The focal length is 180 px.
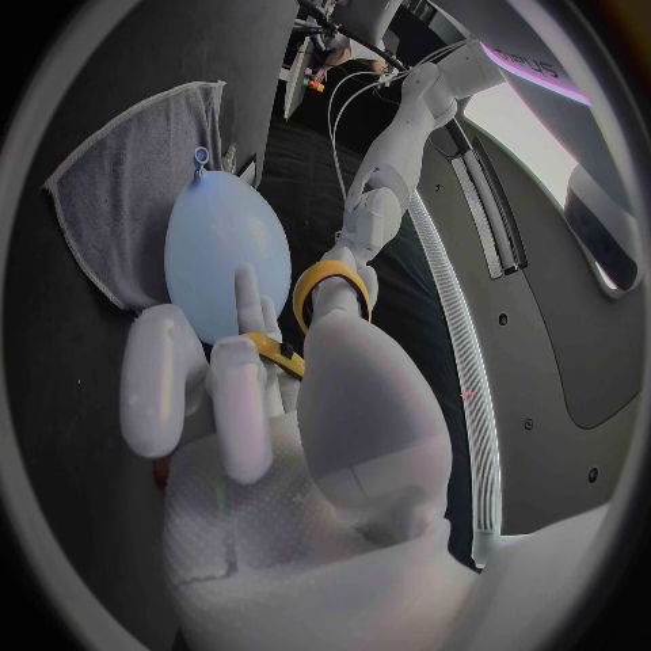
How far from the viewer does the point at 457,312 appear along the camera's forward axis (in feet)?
4.311

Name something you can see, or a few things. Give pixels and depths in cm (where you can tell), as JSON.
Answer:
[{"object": "balloon", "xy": [224, 259], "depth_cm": 15.8}, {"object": "cloth", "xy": [129, 163]}]

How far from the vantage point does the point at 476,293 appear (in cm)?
115.6

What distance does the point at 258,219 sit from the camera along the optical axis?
17.3 centimetres

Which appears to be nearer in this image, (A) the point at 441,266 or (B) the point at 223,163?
(B) the point at 223,163

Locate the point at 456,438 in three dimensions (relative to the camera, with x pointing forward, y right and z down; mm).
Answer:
(1013, 990, 662)

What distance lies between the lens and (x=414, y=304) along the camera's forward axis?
4.300ft

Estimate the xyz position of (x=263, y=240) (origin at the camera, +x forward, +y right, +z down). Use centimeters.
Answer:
(18.0, -5.9, -7.1)

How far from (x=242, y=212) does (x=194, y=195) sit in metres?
0.051

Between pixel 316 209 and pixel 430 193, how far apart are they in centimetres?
150.2

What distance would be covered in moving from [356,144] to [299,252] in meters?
2.303

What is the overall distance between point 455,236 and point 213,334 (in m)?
1.976

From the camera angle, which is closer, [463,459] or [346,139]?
[463,459]

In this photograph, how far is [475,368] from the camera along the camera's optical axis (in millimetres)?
1099

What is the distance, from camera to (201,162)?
0.385 ft

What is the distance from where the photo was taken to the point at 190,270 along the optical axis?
152 millimetres

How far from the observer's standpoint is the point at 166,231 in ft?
0.554
